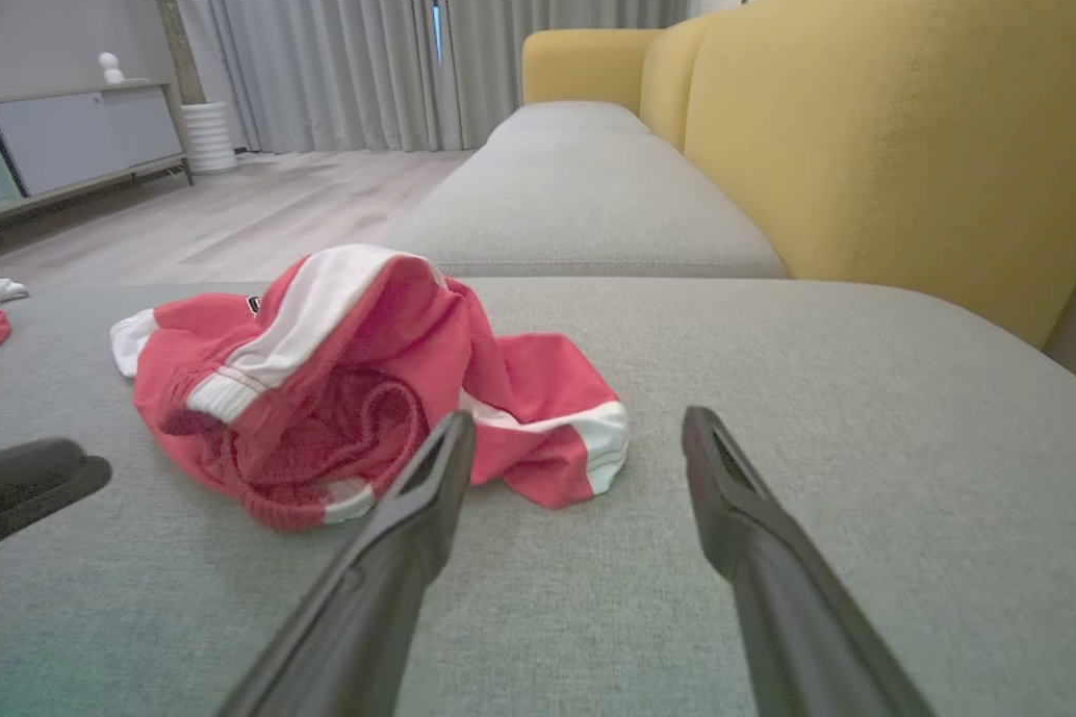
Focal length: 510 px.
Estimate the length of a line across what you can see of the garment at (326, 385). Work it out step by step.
Physical size ~ 22.0 cm
Opposite edges: (135, 402), (590, 364)
Size in the image = sqrt((590 - 135)**2 + (402 - 364)**2) = 457 px
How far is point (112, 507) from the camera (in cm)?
22.4
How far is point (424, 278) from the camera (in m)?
0.214
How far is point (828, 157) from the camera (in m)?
0.605
